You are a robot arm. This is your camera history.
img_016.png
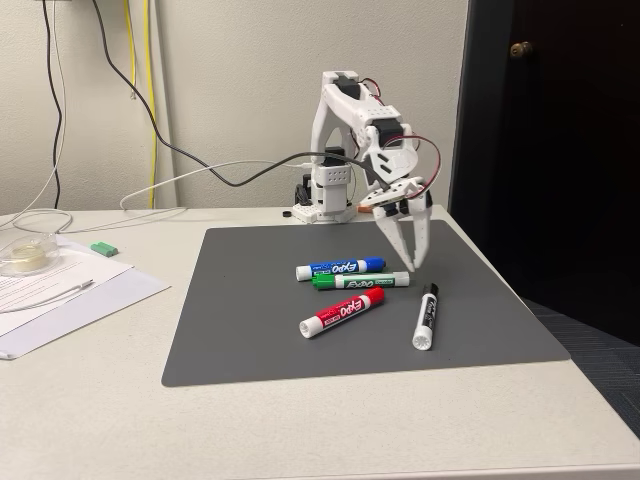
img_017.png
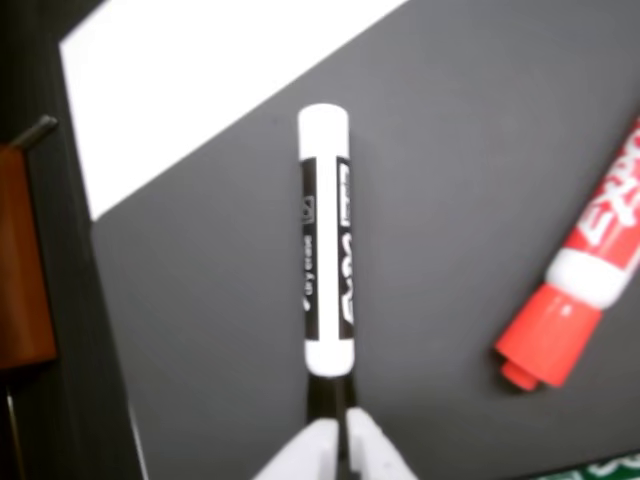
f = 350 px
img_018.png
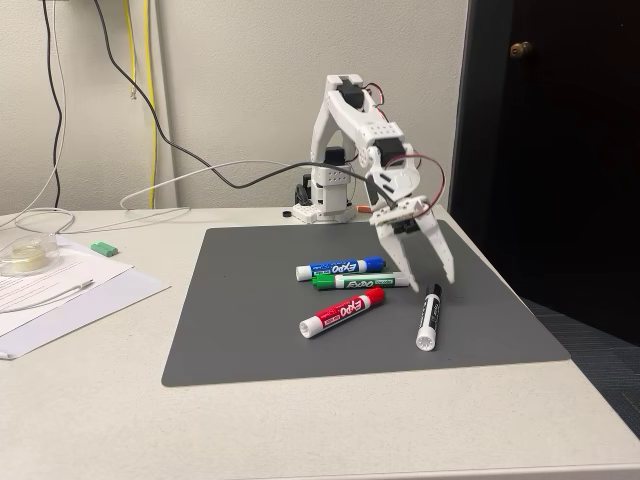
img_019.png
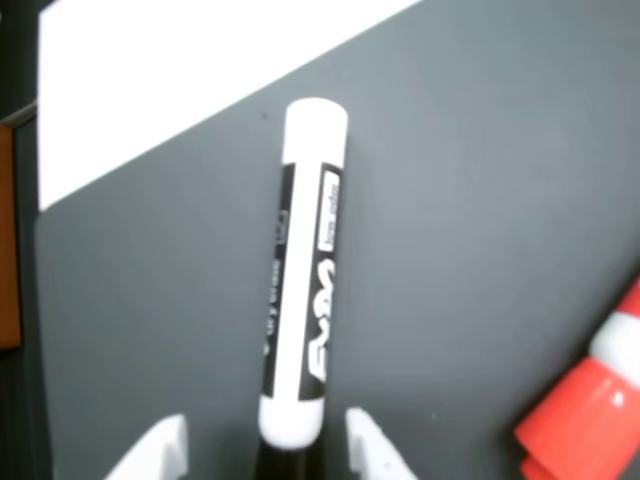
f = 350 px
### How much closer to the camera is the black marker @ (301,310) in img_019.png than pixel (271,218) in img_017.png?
6.2 centimetres

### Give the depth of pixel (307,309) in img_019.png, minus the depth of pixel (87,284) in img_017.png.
-12.8 centimetres

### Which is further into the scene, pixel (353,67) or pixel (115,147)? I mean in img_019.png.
Pixel (115,147)

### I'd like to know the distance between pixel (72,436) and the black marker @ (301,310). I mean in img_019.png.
Approx. 12.9 centimetres

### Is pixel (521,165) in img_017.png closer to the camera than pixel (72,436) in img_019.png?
Yes

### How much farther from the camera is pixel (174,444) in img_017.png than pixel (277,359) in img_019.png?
7.4 centimetres

